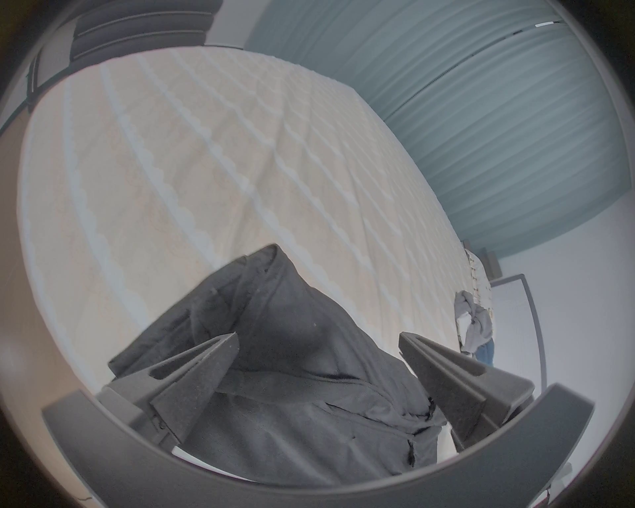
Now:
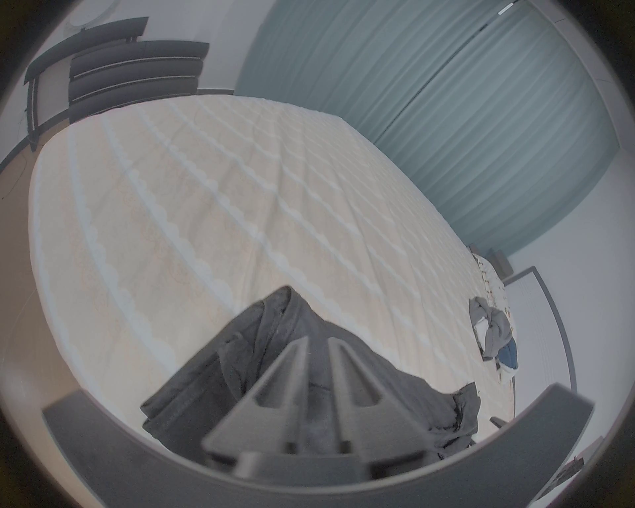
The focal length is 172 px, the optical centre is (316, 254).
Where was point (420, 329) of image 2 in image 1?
[405, 310]
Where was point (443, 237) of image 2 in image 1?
[438, 226]
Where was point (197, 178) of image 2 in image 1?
[191, 124]
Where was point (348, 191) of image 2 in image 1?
[350, 160]
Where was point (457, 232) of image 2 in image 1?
[452, 225]
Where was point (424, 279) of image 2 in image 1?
[414, 262]
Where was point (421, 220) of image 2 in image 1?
[419, 205]
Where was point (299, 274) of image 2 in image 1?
[288, 235]
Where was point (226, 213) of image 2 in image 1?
[216, 162]
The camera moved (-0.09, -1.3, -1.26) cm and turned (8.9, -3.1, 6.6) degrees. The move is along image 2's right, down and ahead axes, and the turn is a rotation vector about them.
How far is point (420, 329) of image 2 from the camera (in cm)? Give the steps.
Match in image 1: (405, 310)
Lens distortion: too large to triangulate
Depth by eye ≈ 27.5 cm
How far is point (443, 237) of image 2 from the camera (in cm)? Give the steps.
Match in image 1: (438, 226)
Lens distortion: too large to triangulate
Depth by eye ≈ 71.9 cm
